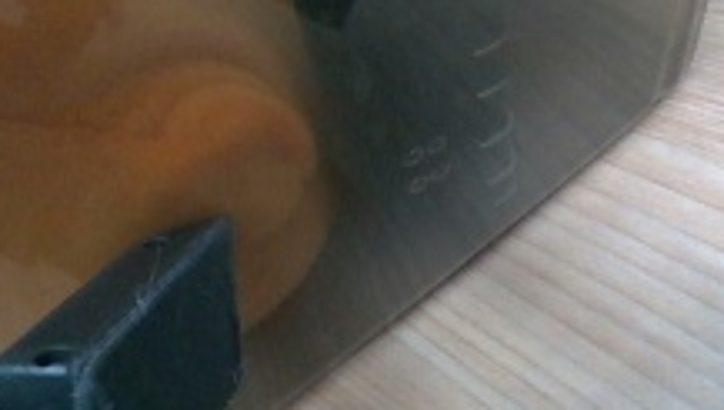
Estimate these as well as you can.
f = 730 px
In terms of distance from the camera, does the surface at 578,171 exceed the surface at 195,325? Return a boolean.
true
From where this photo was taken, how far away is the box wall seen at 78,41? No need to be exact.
8 centimeters
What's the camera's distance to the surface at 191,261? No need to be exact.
8 centimeters
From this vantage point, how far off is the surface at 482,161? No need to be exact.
14 centimeters
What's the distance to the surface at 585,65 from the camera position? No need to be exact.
15 centimeters
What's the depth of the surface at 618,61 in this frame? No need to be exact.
16 centimeters
